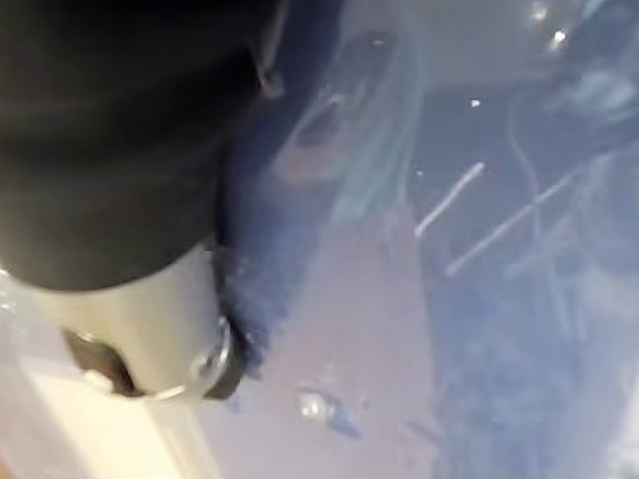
**Along the viewing direction, how far away is the folder seen at (562, 286), in inches? Format: JSON**
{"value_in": 2.9}

**Which one is more distant from the lens: the surface at (511, 360) or the surface at (122, 22)? Format: JSON**
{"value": "surface at (511, 360)"}

**From the camera, how far is the surface at (28, 177), in inches? Format: JSON**
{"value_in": 2.6}

**Please tell me the depth of the surface at (262, 51) as seen from the camera. Give it in inches. Format: JSON**
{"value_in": 3.0}

**What's the depth to the surface at (623, 77), in inches? Format: JSON**
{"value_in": 2.2}

**Now find how far the surface at (511, 360) is from the folder seen at (562, 286). Give it in inches. Format: JSON**
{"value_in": 0.7}

**How far away does the surface at (523, 414) sit from the point where this was shot, in inches? Format: JSON**
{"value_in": 3.6}

**What's the distance between the surface at (262, 51) and the surface at (427, 171), in inches? Format: JSON**
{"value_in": 1.2}

